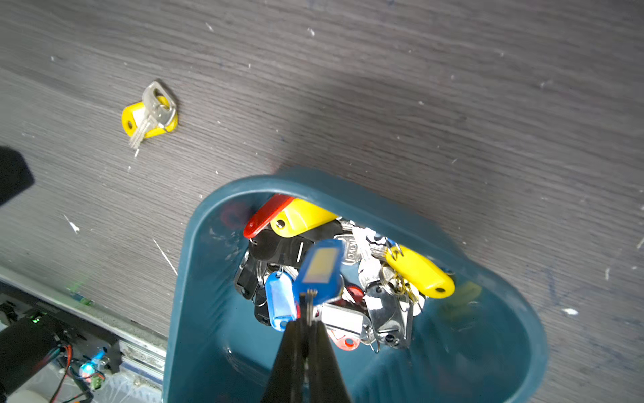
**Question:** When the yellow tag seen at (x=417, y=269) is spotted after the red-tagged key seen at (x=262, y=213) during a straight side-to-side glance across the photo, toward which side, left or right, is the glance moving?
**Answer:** Right.

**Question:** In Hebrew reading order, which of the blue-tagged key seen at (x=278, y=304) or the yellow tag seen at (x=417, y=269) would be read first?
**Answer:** The yellow tag.

